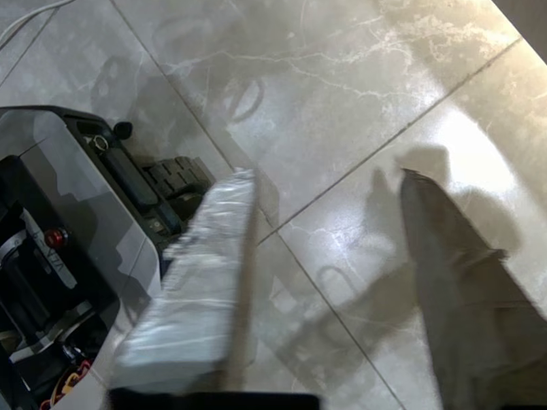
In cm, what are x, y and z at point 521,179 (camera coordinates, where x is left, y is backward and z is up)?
(-32.9, -56.6, 3.3)

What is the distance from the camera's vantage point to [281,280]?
720 mm

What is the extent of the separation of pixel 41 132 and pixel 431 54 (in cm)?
52.2

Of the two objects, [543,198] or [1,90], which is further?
[1,90]

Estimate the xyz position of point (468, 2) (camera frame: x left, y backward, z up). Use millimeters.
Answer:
(-258, -570, 268)

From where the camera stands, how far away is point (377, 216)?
0.646m

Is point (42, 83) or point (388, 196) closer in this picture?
point (388, 196)

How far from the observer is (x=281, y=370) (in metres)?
0.742

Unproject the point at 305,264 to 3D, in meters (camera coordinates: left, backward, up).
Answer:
(-0.052, -0.700, -0.096)

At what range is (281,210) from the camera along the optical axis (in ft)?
2.315

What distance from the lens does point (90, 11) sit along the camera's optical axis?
808 millimetres

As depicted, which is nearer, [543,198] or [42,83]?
[543,198]

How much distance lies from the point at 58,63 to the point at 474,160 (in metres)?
0.758

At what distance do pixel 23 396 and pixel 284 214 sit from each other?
1.364 feet

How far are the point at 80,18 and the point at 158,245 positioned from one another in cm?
53.1

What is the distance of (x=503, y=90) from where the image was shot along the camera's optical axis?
56.3 cm

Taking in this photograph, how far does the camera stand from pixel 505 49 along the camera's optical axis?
0.558 meters

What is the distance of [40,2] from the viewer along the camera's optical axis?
2.776 ft

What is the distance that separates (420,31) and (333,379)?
1.790 ft

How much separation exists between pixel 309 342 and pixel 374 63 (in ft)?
1.460

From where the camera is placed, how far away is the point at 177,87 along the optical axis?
2.475 ft
